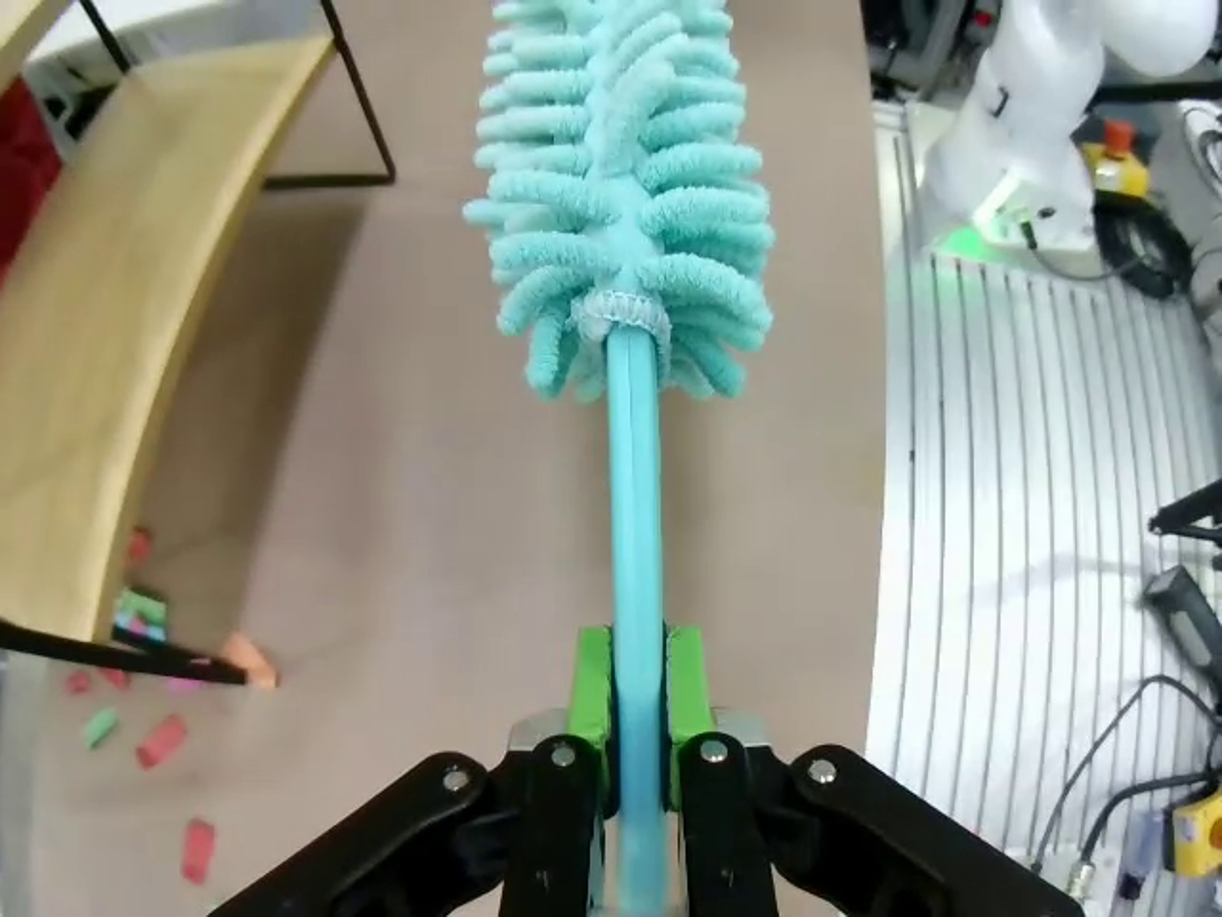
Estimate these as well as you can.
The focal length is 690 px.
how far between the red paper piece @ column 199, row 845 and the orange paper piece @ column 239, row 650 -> approximately 145 millimeters
